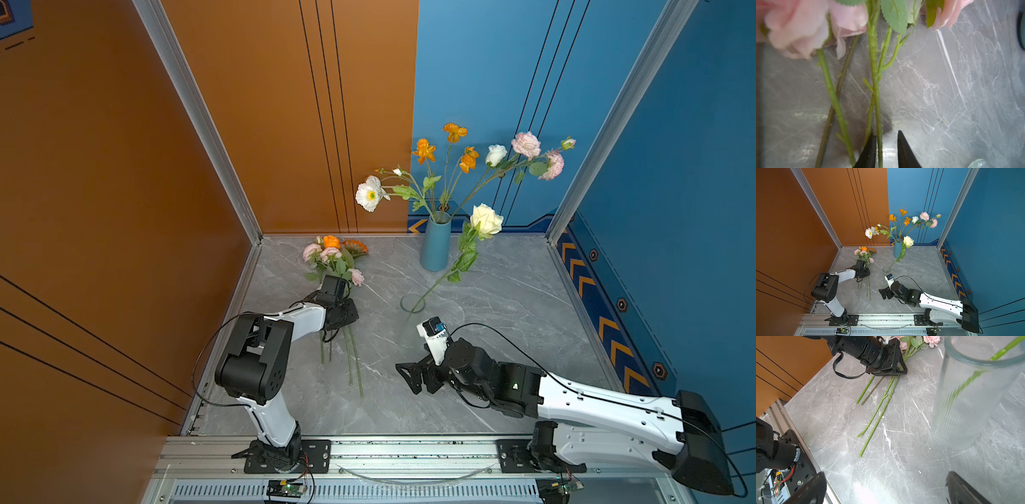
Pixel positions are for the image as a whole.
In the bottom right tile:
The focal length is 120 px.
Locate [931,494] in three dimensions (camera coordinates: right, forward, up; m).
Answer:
(0.075, 0.238, -0.125)

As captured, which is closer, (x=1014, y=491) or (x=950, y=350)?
(x=950, y=350)

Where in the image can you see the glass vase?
[961, 416]

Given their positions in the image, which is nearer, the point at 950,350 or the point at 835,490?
the point at 950,350

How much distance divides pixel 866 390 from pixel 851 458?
0.636 feet

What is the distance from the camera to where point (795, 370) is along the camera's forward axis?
1.656 ft

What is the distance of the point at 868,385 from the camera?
0.39 metres

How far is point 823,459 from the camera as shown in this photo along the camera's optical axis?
1.080 ft

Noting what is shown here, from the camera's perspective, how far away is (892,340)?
0.27 metres

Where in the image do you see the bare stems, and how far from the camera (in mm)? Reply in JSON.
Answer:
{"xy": [882, 414], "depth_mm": 332}

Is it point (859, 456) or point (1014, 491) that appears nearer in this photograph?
point (1014, 491)

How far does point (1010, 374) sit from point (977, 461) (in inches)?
7.59

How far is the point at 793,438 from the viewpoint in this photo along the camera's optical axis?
0.38 m

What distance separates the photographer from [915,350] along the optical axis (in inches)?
14.79

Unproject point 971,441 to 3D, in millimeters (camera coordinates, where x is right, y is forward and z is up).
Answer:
(142, 224, -35)

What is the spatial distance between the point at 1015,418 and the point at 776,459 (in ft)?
1.73

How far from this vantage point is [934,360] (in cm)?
35.8

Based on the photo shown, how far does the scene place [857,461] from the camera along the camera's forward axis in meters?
0.30

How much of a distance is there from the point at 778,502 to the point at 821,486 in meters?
0.35
